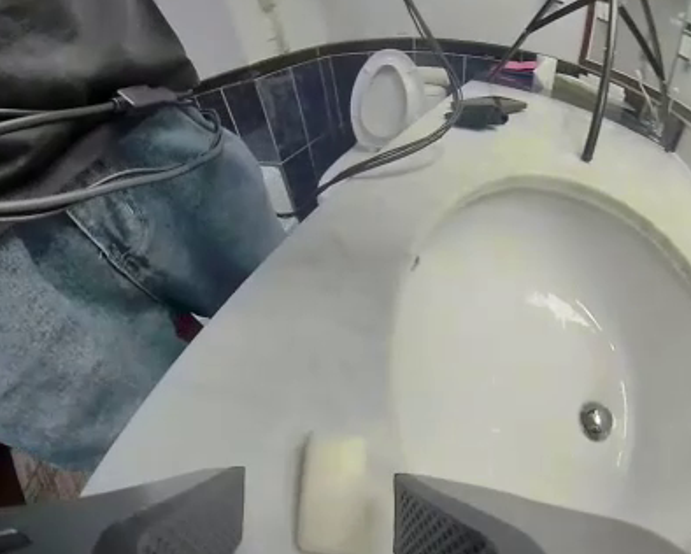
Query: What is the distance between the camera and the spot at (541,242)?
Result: I'd estimate 12 inches.
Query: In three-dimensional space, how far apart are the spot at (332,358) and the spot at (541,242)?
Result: 13 inches or so.
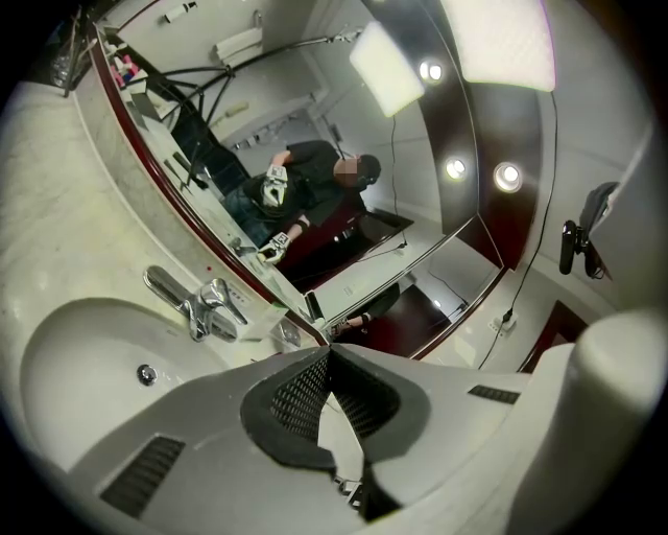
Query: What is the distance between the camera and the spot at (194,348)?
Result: I'd estimate 9 inches.
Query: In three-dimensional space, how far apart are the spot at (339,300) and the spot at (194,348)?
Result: 37 inches or so.
